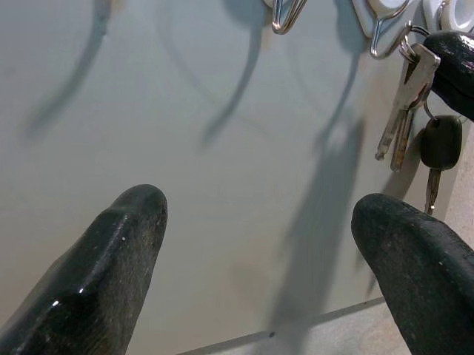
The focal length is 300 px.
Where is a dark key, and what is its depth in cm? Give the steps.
Pixel: (453, 84)
Edges: (448, 31), (448, 105)
Size in pixels = 105 − 31 = 74 px
True size ≈ 3.5 cm
Distance from the camera = focal length × true size ÷ size in pixels = 300 × 3.5 ÷ 74 = 14.2 cm
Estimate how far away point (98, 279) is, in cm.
5.8
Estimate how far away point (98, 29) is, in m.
0.101
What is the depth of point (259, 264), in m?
0.158
